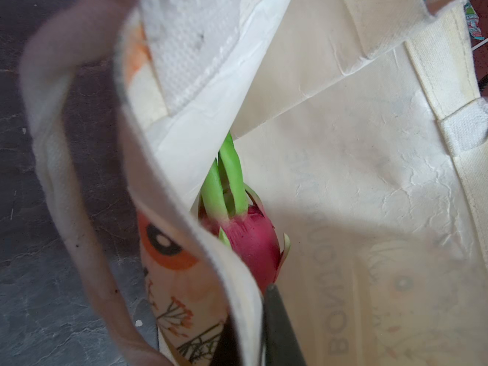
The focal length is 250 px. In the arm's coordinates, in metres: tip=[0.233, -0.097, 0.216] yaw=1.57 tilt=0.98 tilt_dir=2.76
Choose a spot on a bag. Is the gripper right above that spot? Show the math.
Bag: pixel (401, 219)
Where the gripper would land: (157, 285)
Error right in the image ≈ 0.202 m
Error up in the image ≈ 0.055 m
Image right, in the arm's axes = (cos(yaw), sin(yaw)) = (cos(1.57), sin(1.57)) = (0.001, 1.000)
Image up, in the arm's axes = (-sin(yaw), cos(yaw)) = (-1.000, 0.001)
Move = error right × image right + error up × image up = 0.202 × (0.001, 1.000) + 0.055 × (-1.000, 0.001) = (-0.055, 0.202) m
New position = tip + move = (0.233, -0.097) + (-0.055, 0.202) = (0.178, 0.105) m
Length of the move = √((-0.055)² + 0.202²) = 0.209 m
Lined up (within 0.02 m)? 0.209 ≥ 0.02, so no
